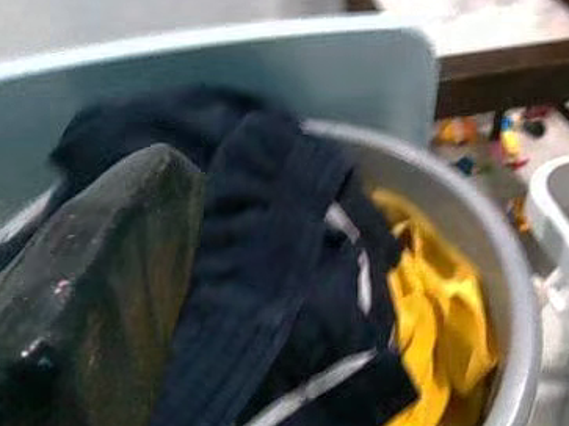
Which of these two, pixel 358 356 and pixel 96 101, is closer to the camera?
pixel 358 356

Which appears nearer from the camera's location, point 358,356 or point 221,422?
point 221,422

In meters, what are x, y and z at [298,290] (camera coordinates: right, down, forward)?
(0.007, 0.037, 0.310)

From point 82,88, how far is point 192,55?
83 mm

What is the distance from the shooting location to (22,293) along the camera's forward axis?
6.6 cm

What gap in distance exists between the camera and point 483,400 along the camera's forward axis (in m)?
0.362

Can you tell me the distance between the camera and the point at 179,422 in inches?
10.70

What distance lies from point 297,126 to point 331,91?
0.133 meters

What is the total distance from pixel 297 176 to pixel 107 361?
28.0 cm

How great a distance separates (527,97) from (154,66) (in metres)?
0.566

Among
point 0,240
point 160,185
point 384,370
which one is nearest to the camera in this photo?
point 160,185

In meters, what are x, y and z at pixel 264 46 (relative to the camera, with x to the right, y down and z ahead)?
(-0.015, -0.125, 0.472)

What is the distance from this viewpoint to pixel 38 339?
6.2cm

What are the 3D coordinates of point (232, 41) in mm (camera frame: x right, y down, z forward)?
(-38, -127, 468)

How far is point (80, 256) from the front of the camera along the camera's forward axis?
7.0cm

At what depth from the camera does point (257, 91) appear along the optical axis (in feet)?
1.608

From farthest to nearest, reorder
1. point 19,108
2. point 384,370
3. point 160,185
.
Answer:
point 19,108, point 384,370, point 160,185

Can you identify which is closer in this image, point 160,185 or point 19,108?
point 160,185

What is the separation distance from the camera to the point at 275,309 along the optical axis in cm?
30.1

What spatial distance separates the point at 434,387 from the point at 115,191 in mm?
327

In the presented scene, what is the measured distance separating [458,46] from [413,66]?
429 mm

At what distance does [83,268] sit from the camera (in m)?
0.069

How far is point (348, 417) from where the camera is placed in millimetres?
319
